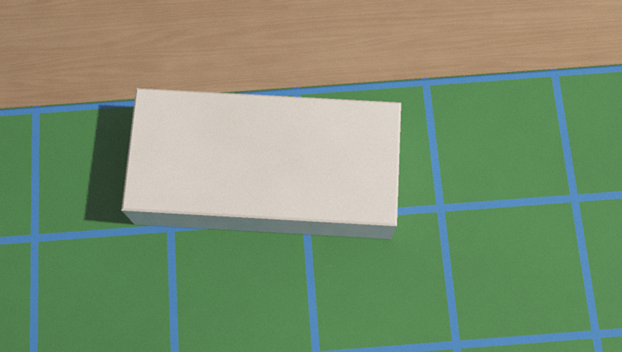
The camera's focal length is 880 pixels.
> What depth does the camera see the box located at (263, 163) at? Reply in plain English.
The estimated depth of the box located at (263, 163) from the camera is 0.347m.
> Distance of the spot at (224, 184) from the lens? Reply in plain English.
Relative to the camera, the spot at (224, 184) sits at a depth of 0.345m.
> Does the spot at (383, 129) sit beyond the 0.77m mark from the camera?
No
> What's the depth to the spot at (605, 163)? Reply in plain English.
The distance from the camera to the spot at (605, 163) is 0.376m.
> How far is the box located at (263, 163) to the spot at (224, 184)? Reply in plain English.
The real-world distance between the box located at (263, 163) and the spot at (224, 184) is approximately 0.017m.
> The spot at (238, 86) nearer to the lens than the spot at (165, 199)?
No
> Where along the depth axis is the spot at (209, 49), counting from the camera? Reply in plain English.
The picture puts the spot at (209, 49) at a depth of 1.299m.
> Please report the distance between the lens and the spot at (154, 140). Reply in plain English.
From the lens, the spot at (154, 140) is about 0.350m away.
